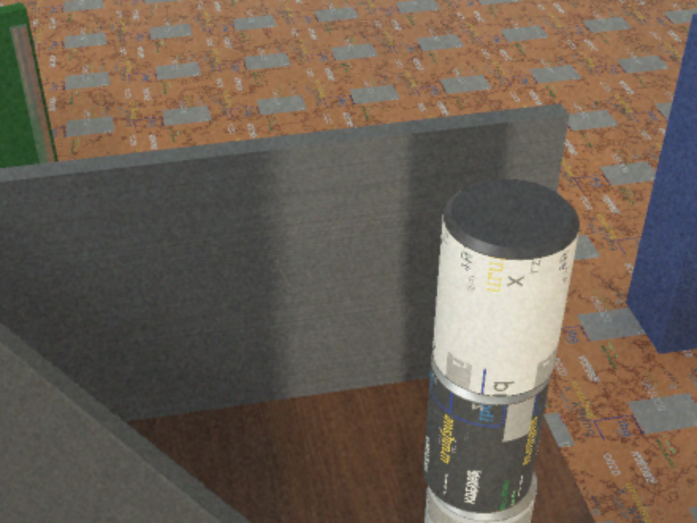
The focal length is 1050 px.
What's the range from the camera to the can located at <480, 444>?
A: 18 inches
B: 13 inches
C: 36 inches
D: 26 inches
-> D
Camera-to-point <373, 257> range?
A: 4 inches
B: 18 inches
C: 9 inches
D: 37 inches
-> D
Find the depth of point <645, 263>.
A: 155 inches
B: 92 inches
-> B
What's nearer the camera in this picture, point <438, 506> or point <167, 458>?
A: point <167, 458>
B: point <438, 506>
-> A
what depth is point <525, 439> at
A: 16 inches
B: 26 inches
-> B
